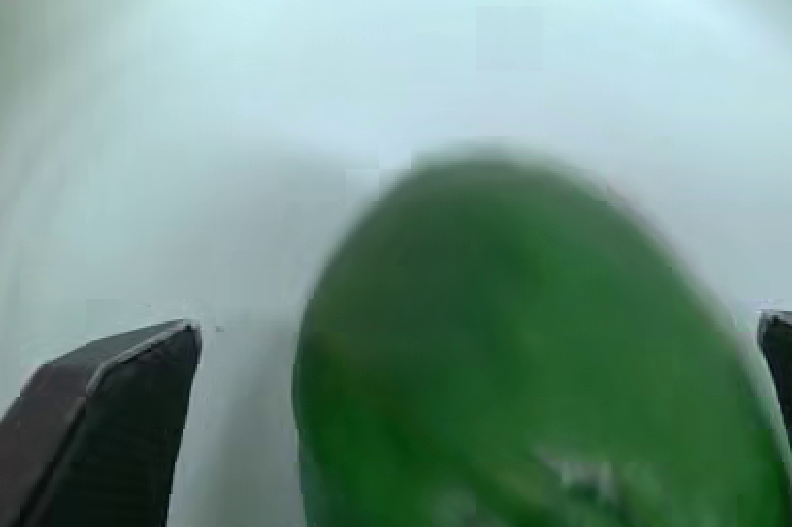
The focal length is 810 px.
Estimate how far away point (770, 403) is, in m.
0.099
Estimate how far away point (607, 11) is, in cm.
15.9
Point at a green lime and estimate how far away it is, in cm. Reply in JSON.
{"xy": [544, 493], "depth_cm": 7.2}
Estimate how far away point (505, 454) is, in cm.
7.3
